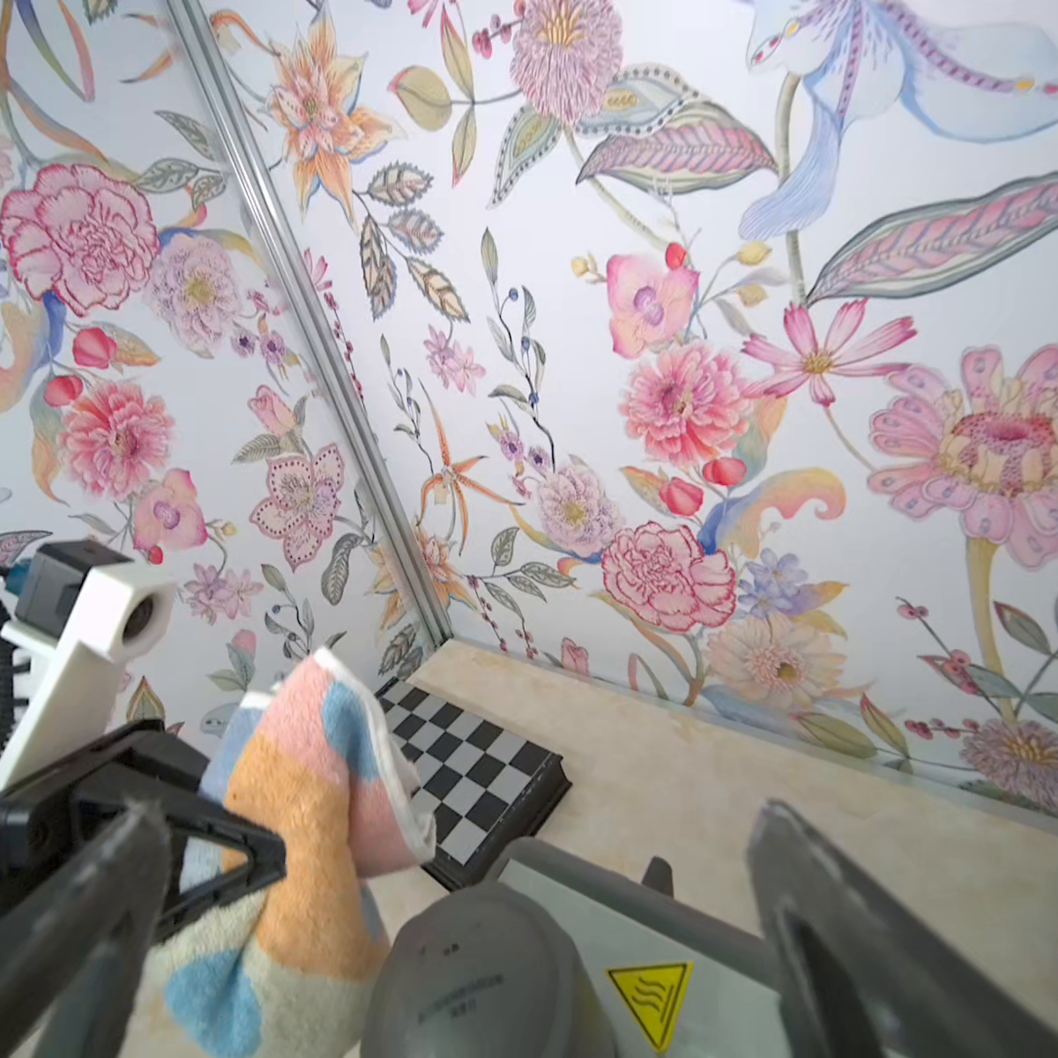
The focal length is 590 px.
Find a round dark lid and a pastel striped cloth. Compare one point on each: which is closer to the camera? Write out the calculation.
Round dark lid: pixel (483, 972), depth ≈ 18.0 cm
Pastel striped cloth: pixel (308, 806), depth ≈ 22.2 cm
Comparison: 18.0 < 22.2
Closer: round dark lid
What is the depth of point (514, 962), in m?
0.18
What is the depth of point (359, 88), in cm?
62.3
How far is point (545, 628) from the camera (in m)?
0.82
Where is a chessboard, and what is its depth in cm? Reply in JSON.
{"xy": [474, 778], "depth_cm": 65.0}
